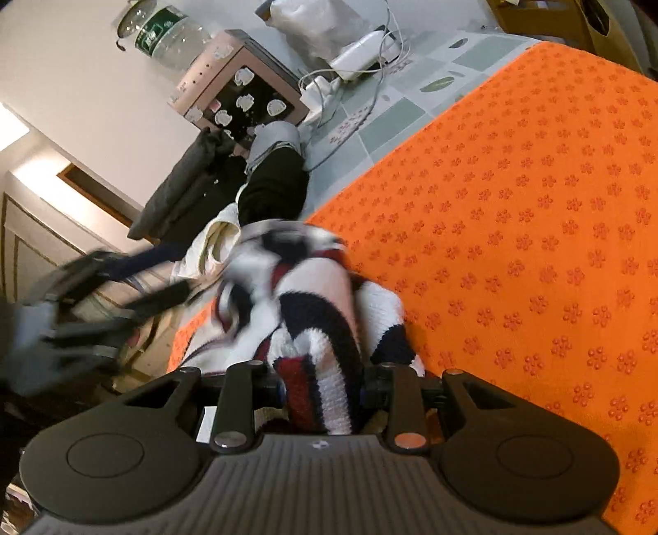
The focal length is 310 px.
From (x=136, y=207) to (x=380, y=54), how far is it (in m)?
1.156

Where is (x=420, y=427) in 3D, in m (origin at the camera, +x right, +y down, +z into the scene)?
(0.022, 0.034, 0.060)

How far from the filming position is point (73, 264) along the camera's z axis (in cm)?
18.4

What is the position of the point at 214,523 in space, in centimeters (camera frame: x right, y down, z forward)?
(-1.7, 3.8, 3.4)

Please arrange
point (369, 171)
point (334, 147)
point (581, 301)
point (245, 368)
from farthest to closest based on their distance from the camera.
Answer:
point (334, 147) → point (369, 171) → point (581, 301) → point (245, 368)

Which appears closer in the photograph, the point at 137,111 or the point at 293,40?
the point at 293,40

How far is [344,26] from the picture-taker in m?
0.495

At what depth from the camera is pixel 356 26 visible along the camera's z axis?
50.1 cm

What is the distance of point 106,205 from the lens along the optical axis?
7.795 feet

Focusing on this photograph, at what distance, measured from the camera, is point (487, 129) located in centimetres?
22.9

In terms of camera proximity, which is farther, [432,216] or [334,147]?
[334,147]

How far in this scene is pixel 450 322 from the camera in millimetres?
172

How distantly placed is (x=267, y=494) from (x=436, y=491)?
29 mm

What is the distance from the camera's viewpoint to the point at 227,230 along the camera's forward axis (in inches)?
18.55

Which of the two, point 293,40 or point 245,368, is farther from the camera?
point 293,40

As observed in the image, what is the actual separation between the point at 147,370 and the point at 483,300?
362.1 centimetres

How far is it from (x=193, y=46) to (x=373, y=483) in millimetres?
987

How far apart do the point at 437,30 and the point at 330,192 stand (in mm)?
517

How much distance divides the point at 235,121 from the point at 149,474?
0.873 m

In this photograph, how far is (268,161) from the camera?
1.430ft

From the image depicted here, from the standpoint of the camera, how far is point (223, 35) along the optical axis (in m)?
0.562

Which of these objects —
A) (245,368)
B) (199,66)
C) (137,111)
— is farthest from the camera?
(137,111)

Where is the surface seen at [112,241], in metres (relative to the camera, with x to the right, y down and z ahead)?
(-1.883, -0.323, 2.267)
